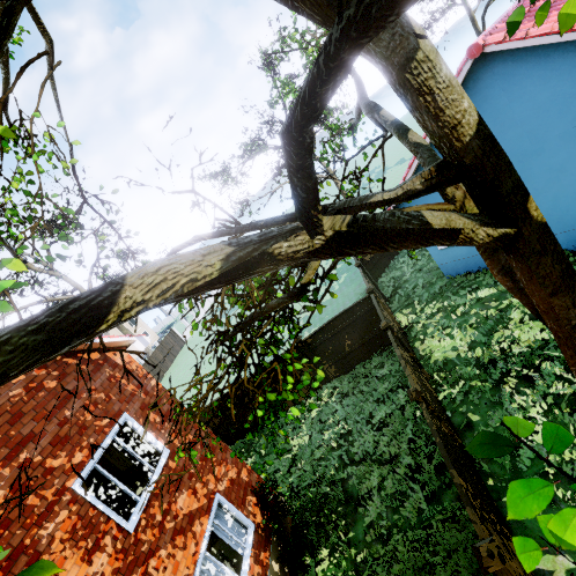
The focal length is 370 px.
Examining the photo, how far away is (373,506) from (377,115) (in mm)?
8623

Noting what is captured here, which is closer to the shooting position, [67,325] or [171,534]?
[67,325]

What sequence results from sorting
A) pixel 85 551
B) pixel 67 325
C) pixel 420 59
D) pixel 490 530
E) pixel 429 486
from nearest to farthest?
pixel 67 325 < pixel 420 59 < pixel 490 530 < pixel 85 551 < pixel 429 486

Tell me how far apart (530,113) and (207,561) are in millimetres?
13612

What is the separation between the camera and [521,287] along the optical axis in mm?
3715

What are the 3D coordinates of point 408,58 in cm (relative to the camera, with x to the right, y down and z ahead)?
(87, -164, 266)

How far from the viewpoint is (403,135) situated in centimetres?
468

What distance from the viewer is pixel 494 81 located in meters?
10.0

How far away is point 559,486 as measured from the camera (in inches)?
267

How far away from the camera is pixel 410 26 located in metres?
2.61

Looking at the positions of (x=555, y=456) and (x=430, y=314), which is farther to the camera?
(x=430, y=314)

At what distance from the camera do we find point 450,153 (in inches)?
119

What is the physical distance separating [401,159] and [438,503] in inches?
1799

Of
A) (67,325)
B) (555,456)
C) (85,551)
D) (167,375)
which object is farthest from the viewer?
(167,375)

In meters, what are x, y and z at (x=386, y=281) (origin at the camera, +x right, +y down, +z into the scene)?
(5.30, -0.31, 19.49)

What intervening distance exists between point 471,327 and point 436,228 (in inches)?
425

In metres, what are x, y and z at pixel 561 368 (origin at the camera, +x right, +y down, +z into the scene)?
(6.70, 1.97, 8.76)

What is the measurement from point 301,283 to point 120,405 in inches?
277

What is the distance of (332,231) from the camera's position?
221cm

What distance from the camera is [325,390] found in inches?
579

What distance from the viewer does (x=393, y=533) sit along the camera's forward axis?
8185 millimetres

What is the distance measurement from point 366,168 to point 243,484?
28.1 ft

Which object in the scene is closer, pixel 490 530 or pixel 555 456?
pixel 490 530
